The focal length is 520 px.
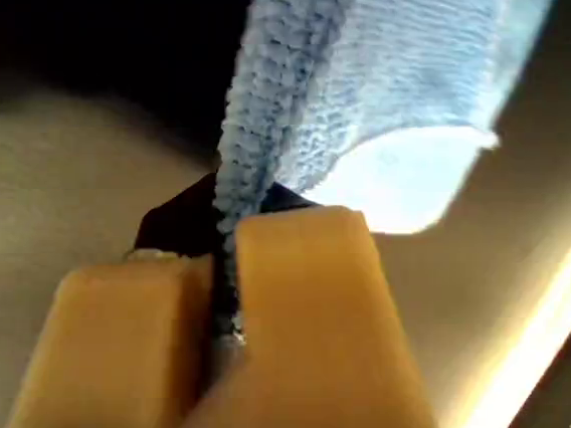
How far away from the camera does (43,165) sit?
0.576 ft

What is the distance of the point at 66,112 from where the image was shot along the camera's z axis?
0.567 ft

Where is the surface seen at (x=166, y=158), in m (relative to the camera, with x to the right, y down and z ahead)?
(-0.045, -0.021, 0.196)

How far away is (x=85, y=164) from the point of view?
0.598 ft

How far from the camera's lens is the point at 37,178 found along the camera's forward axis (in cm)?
17.6

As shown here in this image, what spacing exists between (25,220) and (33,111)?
3.9cm

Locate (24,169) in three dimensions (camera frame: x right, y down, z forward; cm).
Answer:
(-8.7, -1.5, 17.3)

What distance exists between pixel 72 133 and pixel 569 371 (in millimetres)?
463

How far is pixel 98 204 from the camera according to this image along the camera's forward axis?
191 millimetres

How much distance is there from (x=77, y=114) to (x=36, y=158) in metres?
0.020

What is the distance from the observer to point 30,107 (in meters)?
0.167

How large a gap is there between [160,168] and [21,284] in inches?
2.62

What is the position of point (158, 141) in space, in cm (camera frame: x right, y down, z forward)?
(-4.6, -2.7, 19.2)

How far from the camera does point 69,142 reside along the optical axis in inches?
6.95

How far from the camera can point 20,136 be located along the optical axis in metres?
0.169

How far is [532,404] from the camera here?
0.477m
